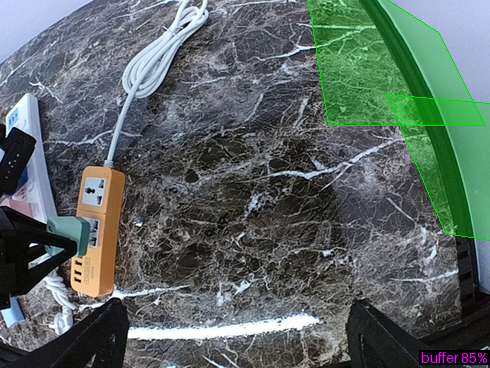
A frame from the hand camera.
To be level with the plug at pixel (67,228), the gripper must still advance 127 millimetres.
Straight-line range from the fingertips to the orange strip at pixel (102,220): 241 millimetres.
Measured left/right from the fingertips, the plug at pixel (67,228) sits 177 millimetres left.
